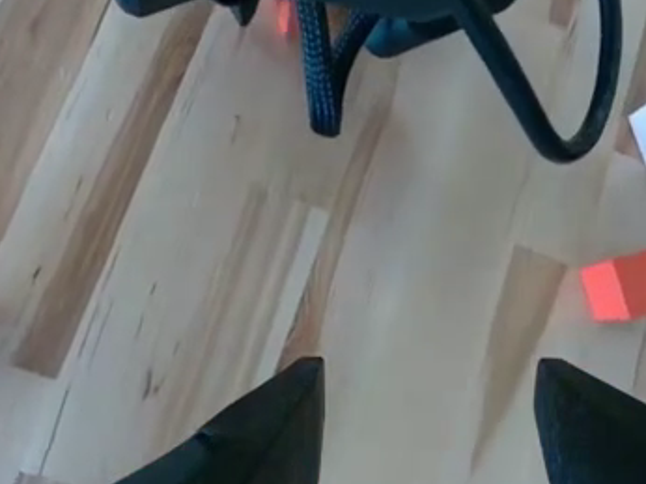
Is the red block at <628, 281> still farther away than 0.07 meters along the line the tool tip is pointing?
yes
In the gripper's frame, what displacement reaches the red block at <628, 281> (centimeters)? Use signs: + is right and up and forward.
+10.5, -4.2, +17.4
